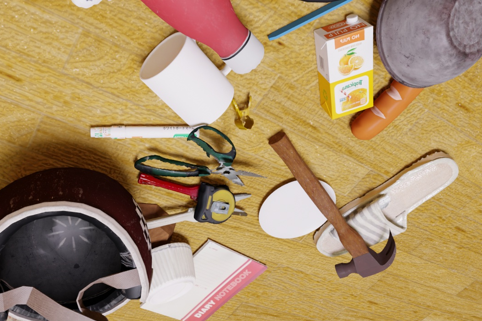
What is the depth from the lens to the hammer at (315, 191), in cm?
67.2
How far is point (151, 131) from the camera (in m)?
0.560
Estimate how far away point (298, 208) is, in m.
0.709
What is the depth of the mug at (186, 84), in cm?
50.5
